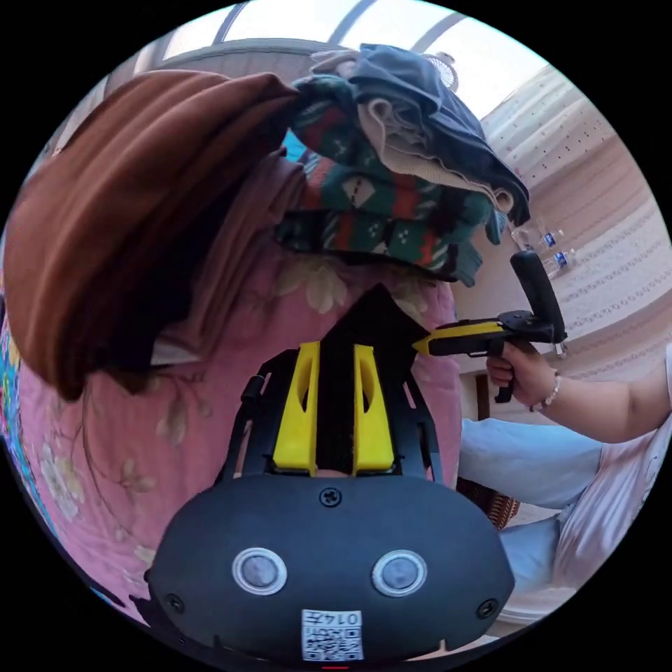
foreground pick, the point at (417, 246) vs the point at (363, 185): The point at (363, 185).
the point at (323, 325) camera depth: 20.9cm.
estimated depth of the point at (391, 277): 26.2cm.
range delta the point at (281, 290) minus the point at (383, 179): 6.5cm.
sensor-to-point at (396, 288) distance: 26.1cm.
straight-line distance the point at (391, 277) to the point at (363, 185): 13.8cm.
